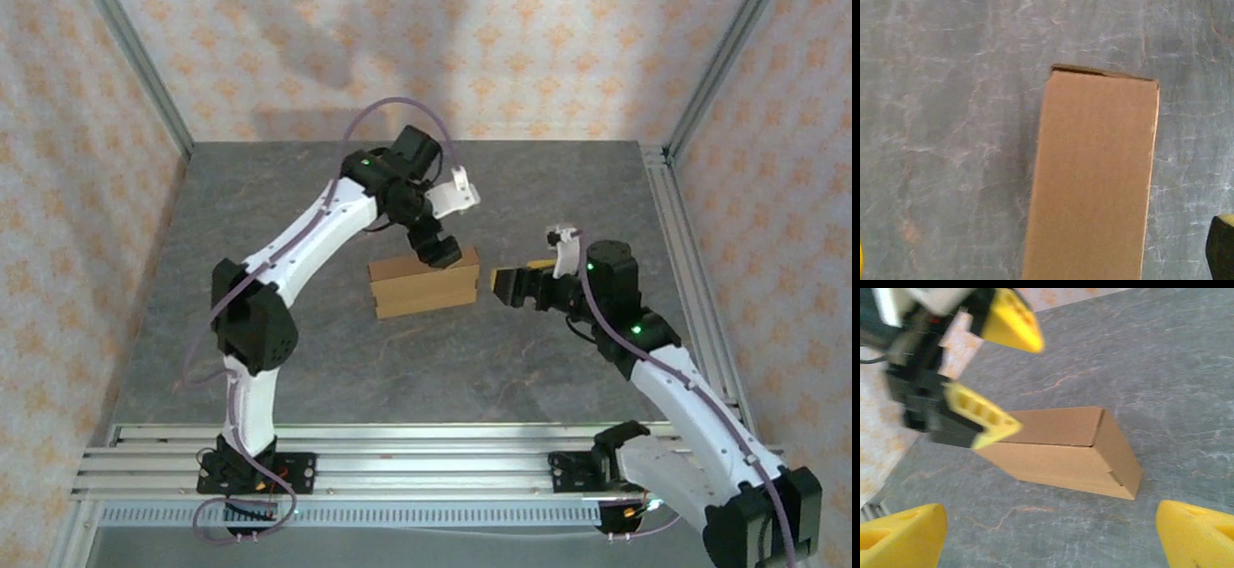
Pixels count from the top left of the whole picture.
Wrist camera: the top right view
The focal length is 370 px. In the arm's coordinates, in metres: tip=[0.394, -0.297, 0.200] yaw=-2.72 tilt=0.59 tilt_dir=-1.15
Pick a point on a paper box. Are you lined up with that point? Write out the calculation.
Paper box: at (1093, 200)
Spot straight below the gripper: (1032, 208)
Gap right in the image: about 0.022 m
Gap up in the image: about 0.002 m
Image right, in the arm's axes = (cos(yaw), sin(yaw)) = (cos(-2.72), sin(-2.72)) = (-0.912, -0.409)
Image up, in the arm's axes = (-sin(yaw), cos(yaw)) = (0.409, -0.912)
Move = gap right * image right + gap up * image up = 0.022 * (-0.912, -0.409) + 0.002 * (0.409, -0.912) = (-0.019, -0.011) m
New position = tip + move = (0.394, -0.297) + (-0.019, -0.011) = (0.375, -0.308) m
Distance to move = sqrt((-0.019)^2 + (-0.011)^2) = 0.022 m
Lined up (within 0.02 m)? 0.022 >= 0.02, so no
